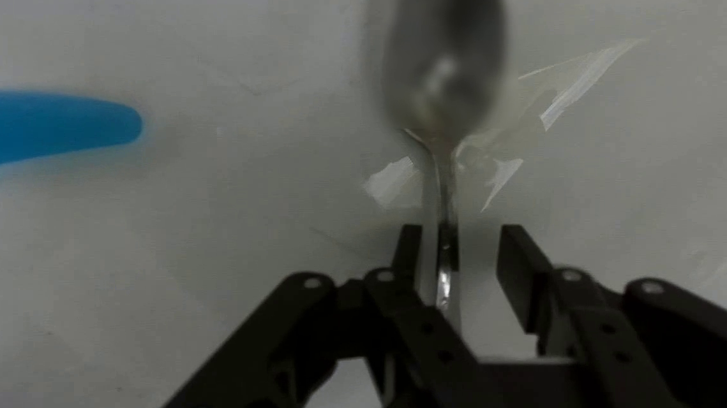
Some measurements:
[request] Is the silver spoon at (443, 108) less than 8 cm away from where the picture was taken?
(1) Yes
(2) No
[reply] (2)
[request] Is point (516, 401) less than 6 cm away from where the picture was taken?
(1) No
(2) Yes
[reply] (1)
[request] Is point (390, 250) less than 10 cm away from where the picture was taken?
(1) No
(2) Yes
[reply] (1)
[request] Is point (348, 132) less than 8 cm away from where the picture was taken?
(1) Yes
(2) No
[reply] (2)
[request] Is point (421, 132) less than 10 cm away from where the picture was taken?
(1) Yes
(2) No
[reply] (2)
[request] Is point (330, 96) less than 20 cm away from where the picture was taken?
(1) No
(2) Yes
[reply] (2)
